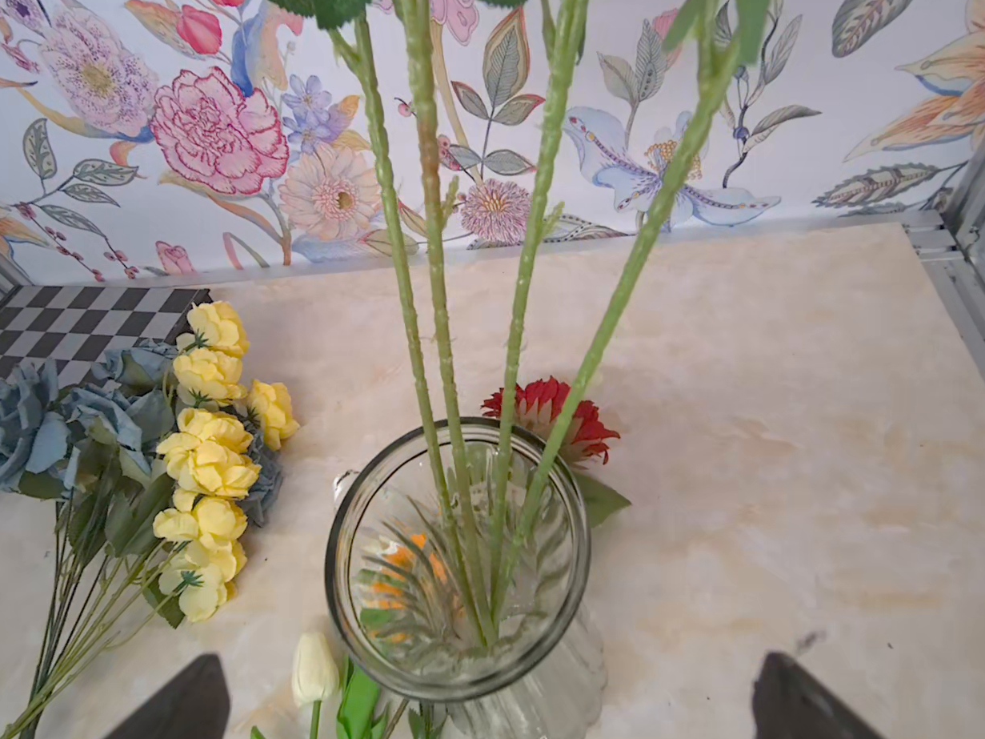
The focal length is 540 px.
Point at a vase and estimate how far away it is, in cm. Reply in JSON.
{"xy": [515, 675], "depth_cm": 16.8}
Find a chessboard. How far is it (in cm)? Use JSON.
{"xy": [62, 324], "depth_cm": 64.0}
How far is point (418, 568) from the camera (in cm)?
23.3
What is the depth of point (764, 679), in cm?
9.6
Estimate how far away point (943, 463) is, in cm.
38.9
